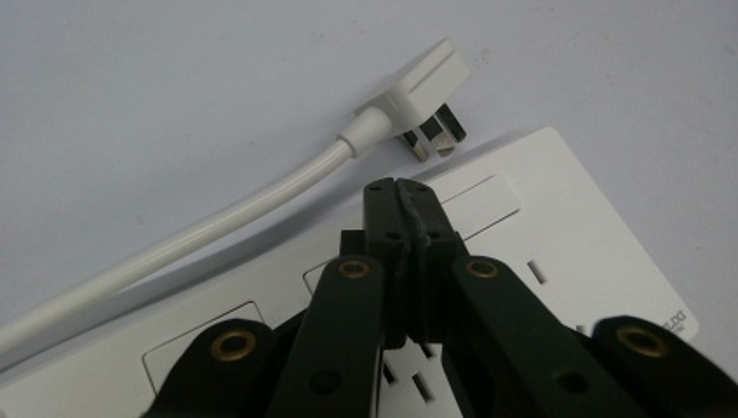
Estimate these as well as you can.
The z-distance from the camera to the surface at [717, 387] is 51 mm.
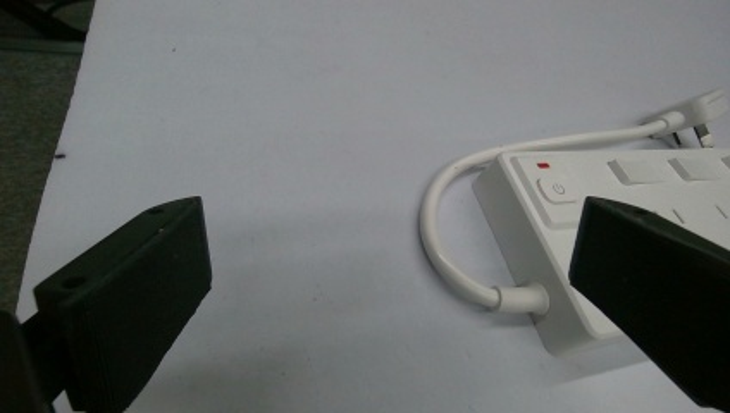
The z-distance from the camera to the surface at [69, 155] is 149 mm.
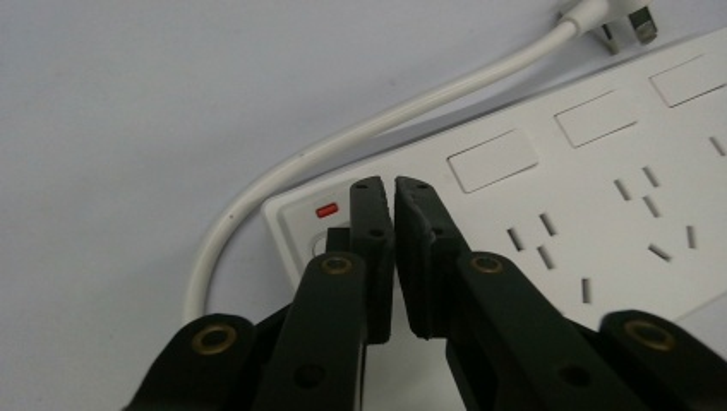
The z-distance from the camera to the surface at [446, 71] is 162 mm.
